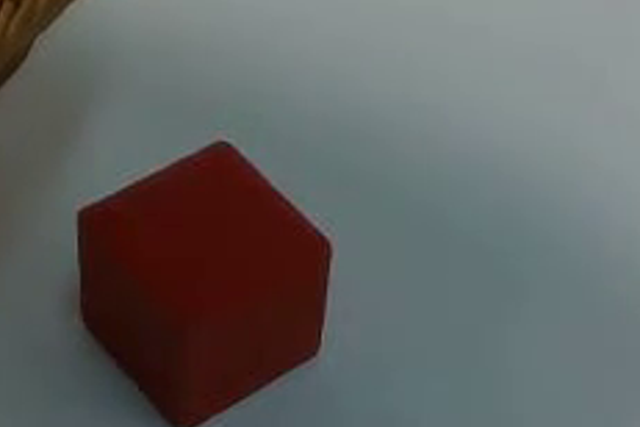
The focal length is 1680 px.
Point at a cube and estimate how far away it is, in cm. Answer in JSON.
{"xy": [203, 284], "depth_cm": 43.9}
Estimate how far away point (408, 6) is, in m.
0.589
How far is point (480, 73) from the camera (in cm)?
56.8
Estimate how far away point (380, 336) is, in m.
0.493
